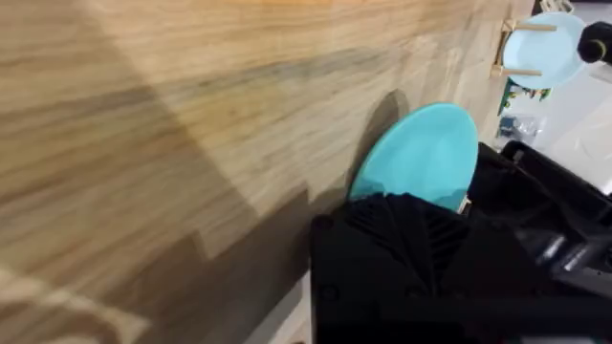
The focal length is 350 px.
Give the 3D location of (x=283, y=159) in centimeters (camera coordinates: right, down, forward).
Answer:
(-0.7, -0.6, 13.0)

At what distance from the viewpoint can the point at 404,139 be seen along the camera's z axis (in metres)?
0.192

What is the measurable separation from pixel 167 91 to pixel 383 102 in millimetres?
145

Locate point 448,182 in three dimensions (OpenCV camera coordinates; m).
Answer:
(0.091, 0.005, 0.218)

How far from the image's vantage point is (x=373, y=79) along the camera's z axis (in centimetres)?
18.0

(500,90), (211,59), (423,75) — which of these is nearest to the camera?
(211,59)

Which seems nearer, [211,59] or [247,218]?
[211,59]

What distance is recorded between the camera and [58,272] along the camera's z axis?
0.234ft

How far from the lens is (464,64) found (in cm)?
37.4

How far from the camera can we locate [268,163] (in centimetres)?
12.3

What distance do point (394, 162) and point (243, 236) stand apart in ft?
0.349

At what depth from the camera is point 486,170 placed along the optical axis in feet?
0.989

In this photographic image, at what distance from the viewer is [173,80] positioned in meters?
0.082

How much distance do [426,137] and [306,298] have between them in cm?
11.1

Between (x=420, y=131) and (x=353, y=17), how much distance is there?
0.078 metres

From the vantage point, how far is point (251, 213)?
0.401 feet

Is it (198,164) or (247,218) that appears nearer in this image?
(198,164)

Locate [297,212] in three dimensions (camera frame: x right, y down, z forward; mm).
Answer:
(-2, 16, 150)

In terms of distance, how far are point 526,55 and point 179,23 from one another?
0.643 meters

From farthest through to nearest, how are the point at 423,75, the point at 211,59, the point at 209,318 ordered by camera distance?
1. the point at 423,75
2. the point at 209,318
3. the point at 211,59

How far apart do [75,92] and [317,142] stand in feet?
0.318

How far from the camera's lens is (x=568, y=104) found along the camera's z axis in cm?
239.4

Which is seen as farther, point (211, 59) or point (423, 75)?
point (423, 75)
